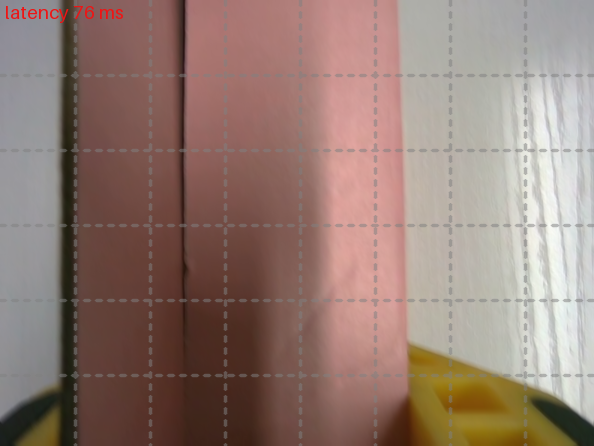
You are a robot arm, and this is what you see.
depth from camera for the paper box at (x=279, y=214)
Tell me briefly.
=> The paper box at (x=279, y=214) sits about 0.072 m away.
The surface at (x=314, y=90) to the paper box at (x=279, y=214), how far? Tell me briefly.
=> They're about 0.025 m apart.
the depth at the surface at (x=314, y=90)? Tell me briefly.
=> Roughly 0.070 m.
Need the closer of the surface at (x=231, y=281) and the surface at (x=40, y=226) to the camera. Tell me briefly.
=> Closer: the surface at (x=231, y=281)
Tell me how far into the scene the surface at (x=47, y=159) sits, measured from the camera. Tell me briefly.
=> The surface at (x=47, y=159) sits about 0.193 m away.
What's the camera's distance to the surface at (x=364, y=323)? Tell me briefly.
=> It's roughly 0.067 m from the lens.
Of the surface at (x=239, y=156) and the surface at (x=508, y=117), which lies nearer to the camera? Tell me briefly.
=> Going with the surface at (x=239, y=156).
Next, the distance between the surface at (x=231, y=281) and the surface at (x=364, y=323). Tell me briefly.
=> Best guess: 0.027 m.
